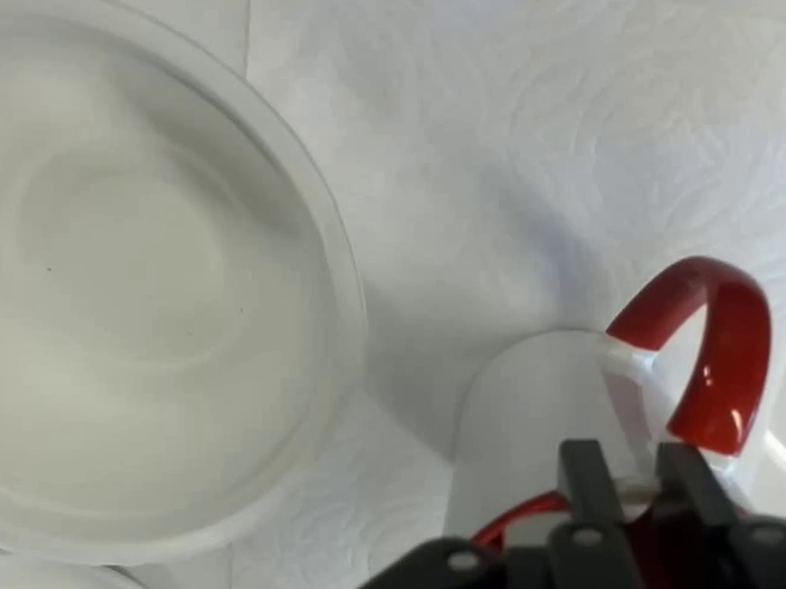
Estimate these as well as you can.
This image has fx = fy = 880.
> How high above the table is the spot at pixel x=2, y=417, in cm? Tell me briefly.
It's 2.6 centimetres up.
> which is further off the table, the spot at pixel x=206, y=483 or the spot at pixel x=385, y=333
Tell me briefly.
It's the spot at pixel x=206, y=483.
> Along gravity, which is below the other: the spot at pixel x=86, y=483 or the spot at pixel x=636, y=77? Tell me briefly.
It's the spot at pixel x=636, y=77.
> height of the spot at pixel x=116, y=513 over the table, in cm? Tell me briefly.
Its height is 4.3 centimetres.
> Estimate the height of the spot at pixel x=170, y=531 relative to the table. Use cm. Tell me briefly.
It's 5.0 centimetres up.
